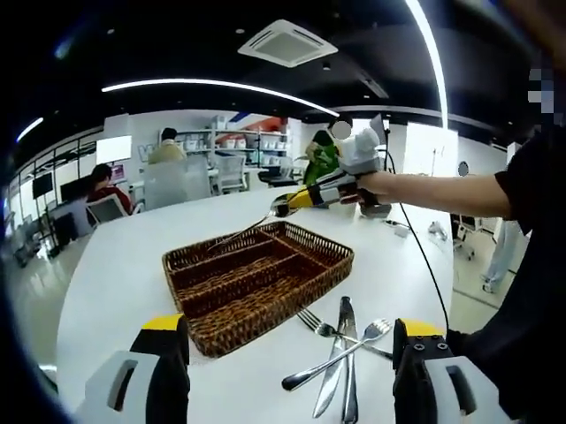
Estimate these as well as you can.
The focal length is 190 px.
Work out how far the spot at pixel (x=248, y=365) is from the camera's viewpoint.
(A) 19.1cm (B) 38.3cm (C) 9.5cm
(A)
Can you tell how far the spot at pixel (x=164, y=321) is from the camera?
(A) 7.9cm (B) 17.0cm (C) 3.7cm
(A)
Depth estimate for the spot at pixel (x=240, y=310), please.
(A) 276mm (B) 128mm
(A)
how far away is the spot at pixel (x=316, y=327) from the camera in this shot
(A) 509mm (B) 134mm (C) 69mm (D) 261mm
(D)
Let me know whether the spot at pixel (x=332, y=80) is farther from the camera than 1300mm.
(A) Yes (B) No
(A)
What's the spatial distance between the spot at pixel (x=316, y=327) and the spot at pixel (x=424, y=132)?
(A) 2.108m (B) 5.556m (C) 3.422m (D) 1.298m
(B)
